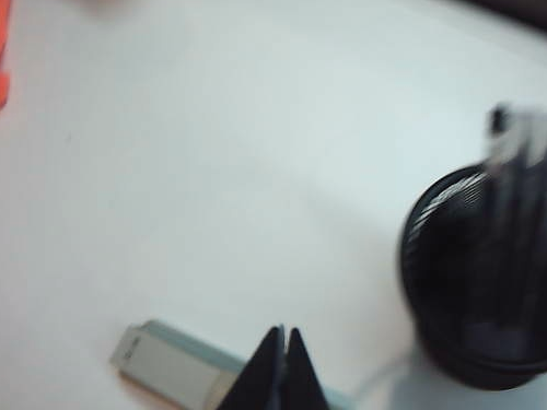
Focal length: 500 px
how far to the stapler at pixel (x=172, y=366) from the fingertips
21.5cm.
